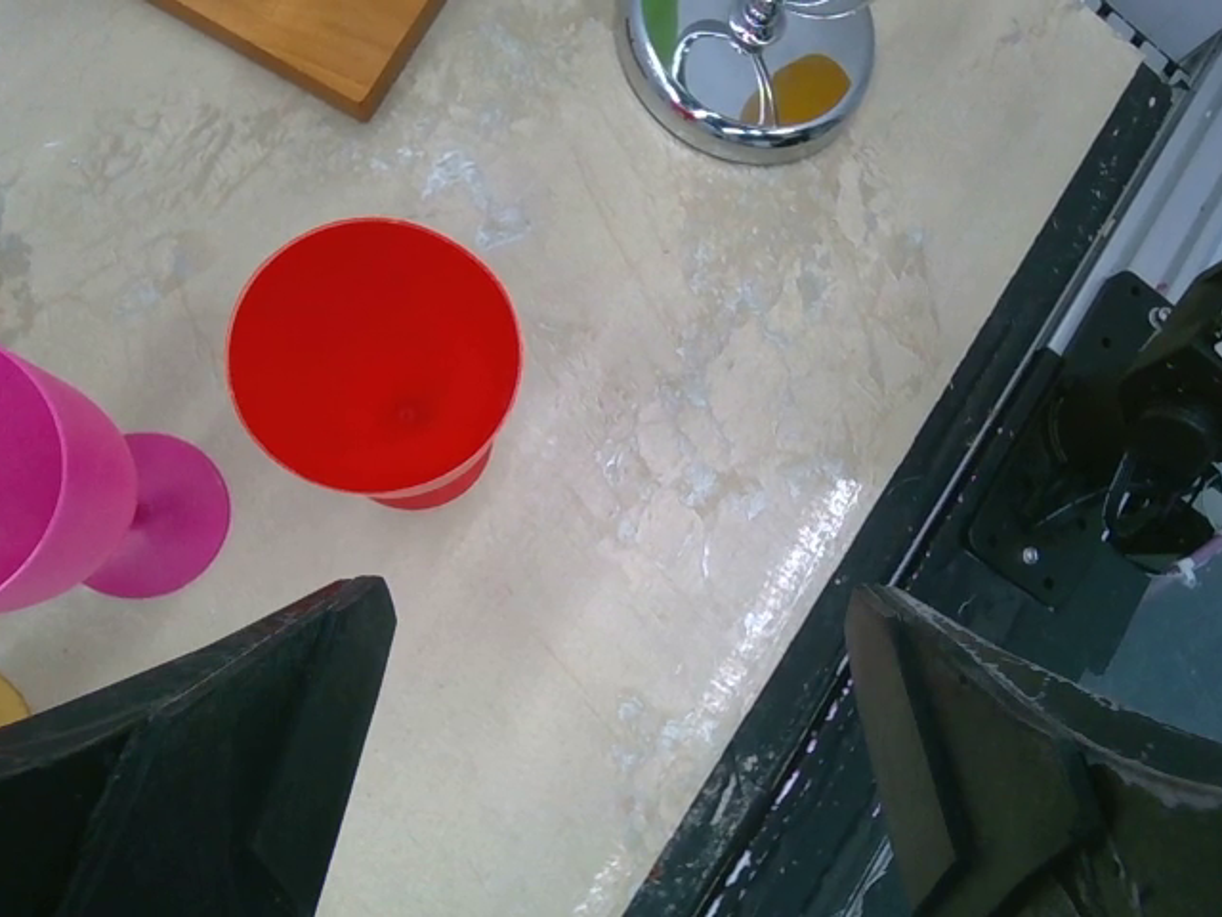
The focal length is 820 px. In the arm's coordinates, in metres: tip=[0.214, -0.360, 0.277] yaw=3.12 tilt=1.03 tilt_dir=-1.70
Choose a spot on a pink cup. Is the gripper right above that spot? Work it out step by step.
Pink cup: pixel (8, 505)
Spot straight below the gripper: (541, 606)
Error right in the picture ≈ -0.198 m
Error up in the picture ≈ 0.035 m
Picture right, in the arm's axes = (cos(yaw), sin(yaw)) = (cos(3.12), sin(3.12)) = (-1.000, 0.022)
Picture up, in the arm's axes = (-sin(yaw), cos(yaw)) = (-0.022, -1.000)
Move = error right × picture right + error up × picture up = -0.198 × (-1.000, 0.022) + 0.035 × (-0.022, -1.000) = (0.197, -0.039) m
New position = tip + move = (0.214, -0.360) + (0.197, -0.039) = (0.411, -0.399) m
Length of the move = √(0.197² + (-0.039)²) = 0.201 m
Lined up (within 0.02 m)? 0.201 ≥ 0.02, so no
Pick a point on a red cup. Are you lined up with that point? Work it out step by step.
Red cup: pixel (375, 352)
Spot straight below the gripper: (541, 606)
Error right in the picture ≈ -0.070 m
Error up in the picture ≈ 0.093 m
Picture right, in the arm's axes = (cos(yaw), sin(yaw)) = (cos(3.12), sin(3.12)) = (-1.000, 0.022)
Picture up, in the arm's axes = (-sin(yaw), cos(yaw)) = (-0.022, -1.000)
Move = error right × picture right + error up × picture up = -0.070 × (-1.000, 0.022) + 0.093 × (-0.022, -1.000) = (0.068, -0.095) m
New position = tip + move = (0.214, -0.360) + (0.068, -0.095) = (0.282, -0.455) m
Length of the move = √(0.068² + (-0.095)²) = 0.117 m
Lined up (within 0.02 m)? 0.117 ≥ 0.02, so no
